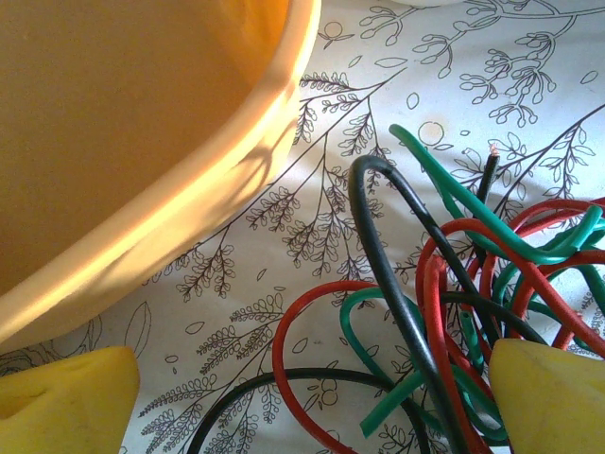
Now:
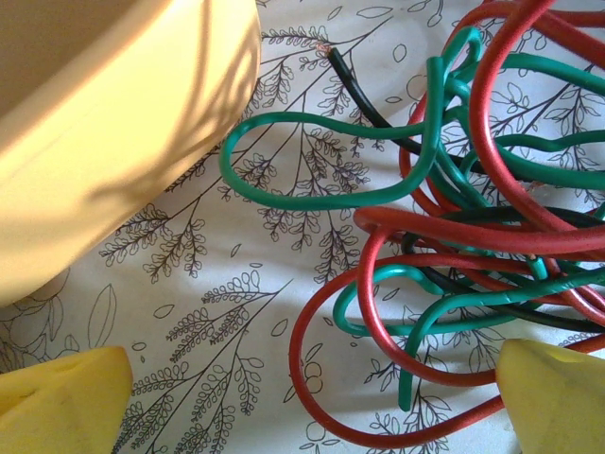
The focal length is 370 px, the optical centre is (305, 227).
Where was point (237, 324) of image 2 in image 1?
[262, 342]
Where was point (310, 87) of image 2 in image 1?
[332, 128]
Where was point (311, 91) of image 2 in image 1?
[332, 132]
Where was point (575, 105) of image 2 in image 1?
[566, 155]
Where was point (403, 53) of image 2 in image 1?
[415, 101]
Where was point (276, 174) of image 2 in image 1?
[299, 206]
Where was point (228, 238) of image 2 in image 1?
[254, 263]
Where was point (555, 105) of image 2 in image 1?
[549, 154]
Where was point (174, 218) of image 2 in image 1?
[205, 242]
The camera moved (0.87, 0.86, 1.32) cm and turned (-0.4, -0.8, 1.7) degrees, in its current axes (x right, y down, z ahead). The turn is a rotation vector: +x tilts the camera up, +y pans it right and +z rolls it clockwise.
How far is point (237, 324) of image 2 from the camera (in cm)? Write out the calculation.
Same point in image 1: (262, 342)
Lens distortion: small
Corrected for the turn = (262, 342) rotated by (0.4, 0.8, -1.7) degrees = (271, 340)
Shift in x = 271 - 237 = 34 px
Pixels from centre = 271 - 305 = -34 px
Depth = (focal length × move right - pixels from centre × move ahead) / shift = (370 × 0.87 - (-34) × 1.32) / 34 = (321.9 - (-44.88)) / 34 = 366.78 / 34 = 10.8 cm
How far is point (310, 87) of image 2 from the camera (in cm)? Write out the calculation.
Same point in image 1: (332, 128)
Lens distortion: small
Corrected for the turn = (332, 128) rotated by (0.4, 0.8, -1.7) degrees = (334, 124)
Shift in y = 124 - 87 = 37 px
Pixels from centre = 124 - 227 = -103 px
Depth = (focal length × move down - pixels from centre × move ahead) / shift = (370 × 0.86 - (-103) × 1.32) / 37 = (318.2 - (-135.96)) / 37 = 454.16 / 37 = 12.3 cm
